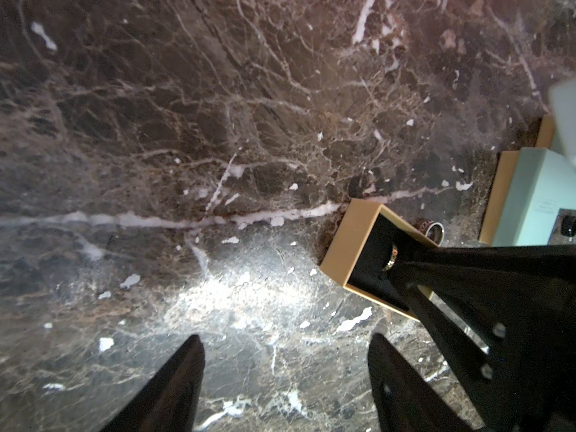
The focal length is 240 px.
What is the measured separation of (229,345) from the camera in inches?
5.62

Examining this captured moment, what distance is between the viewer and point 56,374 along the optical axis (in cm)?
11.0

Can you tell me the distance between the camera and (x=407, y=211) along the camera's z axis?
0.18 metres

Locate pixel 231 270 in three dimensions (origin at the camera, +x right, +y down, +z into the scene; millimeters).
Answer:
(-32, 28, 134)

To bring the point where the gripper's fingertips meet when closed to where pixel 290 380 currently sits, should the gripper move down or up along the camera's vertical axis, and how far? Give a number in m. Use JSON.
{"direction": "down", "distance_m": 0.056}

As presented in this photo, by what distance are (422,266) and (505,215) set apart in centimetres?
12.8

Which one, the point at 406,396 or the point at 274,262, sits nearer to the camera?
the point at 406,396

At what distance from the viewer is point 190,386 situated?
8.5 cm

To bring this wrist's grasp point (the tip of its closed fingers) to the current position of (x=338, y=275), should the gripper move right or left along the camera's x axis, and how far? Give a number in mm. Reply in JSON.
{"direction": "right", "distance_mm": 31}

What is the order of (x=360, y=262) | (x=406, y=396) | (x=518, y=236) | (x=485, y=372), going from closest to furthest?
(x=406, y=396), (x=485, y=372), (x=360, y=262), (x=518, y=236)

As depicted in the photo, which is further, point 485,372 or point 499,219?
point 499,219

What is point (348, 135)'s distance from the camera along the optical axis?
148mm

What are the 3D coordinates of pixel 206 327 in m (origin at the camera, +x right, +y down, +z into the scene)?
(-0.046, 0.057, 0.135)

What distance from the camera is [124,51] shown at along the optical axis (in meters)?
0.10

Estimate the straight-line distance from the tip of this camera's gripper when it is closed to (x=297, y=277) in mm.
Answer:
58

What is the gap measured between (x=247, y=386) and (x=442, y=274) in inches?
5.10

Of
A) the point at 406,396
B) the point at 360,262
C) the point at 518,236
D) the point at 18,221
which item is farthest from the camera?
the point at 518,236

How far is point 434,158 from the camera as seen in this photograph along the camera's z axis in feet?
0.60

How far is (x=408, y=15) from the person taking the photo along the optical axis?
0.488 feet

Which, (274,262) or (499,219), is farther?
(499,219)

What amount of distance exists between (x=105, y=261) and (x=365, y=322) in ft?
0.56

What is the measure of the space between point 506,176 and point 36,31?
304 mm

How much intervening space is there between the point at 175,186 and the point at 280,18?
0.09 m

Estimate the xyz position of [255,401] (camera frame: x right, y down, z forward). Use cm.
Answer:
(-2.1, 11.1, 15.8)

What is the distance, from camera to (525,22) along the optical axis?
0.20m

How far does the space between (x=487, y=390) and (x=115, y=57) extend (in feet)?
0.66

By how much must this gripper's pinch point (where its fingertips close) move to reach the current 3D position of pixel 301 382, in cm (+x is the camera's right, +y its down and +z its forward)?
(1.1, 6.0, 7.5)
